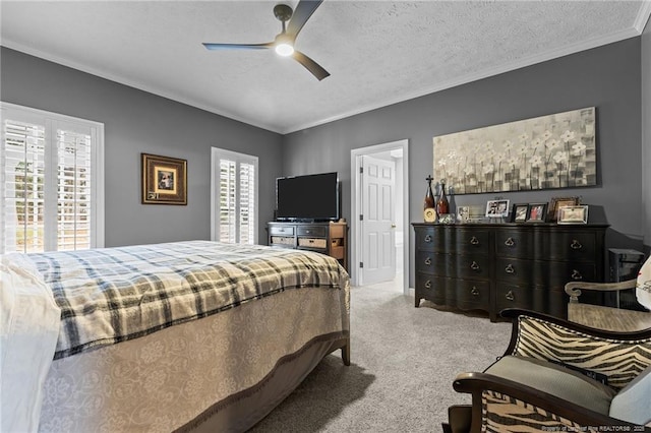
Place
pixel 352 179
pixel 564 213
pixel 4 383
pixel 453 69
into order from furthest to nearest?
pixel 352 179 → pixel 453 69 → pixel 564 213 → pixel 4 383

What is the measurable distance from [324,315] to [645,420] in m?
1.47

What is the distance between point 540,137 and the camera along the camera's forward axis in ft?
10.4

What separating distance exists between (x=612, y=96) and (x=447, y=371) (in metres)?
2.96

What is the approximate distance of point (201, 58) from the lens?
3238 mm

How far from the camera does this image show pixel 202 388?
125cm

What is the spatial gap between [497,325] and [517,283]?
1.50 ft

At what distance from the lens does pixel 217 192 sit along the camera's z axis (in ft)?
15.5

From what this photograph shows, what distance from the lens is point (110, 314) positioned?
40.4 inches

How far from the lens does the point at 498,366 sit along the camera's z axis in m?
1.29

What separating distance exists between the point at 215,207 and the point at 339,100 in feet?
8.01

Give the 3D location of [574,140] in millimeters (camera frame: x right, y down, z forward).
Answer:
(2436, -742, 3004)

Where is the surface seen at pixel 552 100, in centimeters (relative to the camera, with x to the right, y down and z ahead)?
(234, -120, 316)

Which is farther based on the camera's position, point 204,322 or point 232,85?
point 232,85

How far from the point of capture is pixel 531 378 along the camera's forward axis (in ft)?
3.83

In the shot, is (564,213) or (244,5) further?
(564,213)

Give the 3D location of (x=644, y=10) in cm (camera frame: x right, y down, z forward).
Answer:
(258, -166, 248)

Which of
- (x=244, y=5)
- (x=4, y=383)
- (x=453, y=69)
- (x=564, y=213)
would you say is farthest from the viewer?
(x=453, y=69)

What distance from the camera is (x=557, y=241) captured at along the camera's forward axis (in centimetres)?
276

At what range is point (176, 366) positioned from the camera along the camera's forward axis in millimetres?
1169

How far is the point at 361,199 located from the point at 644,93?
3.21m

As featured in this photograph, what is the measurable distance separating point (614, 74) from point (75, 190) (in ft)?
18.2

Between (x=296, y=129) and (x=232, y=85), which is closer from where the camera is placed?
(x=232, y=85)
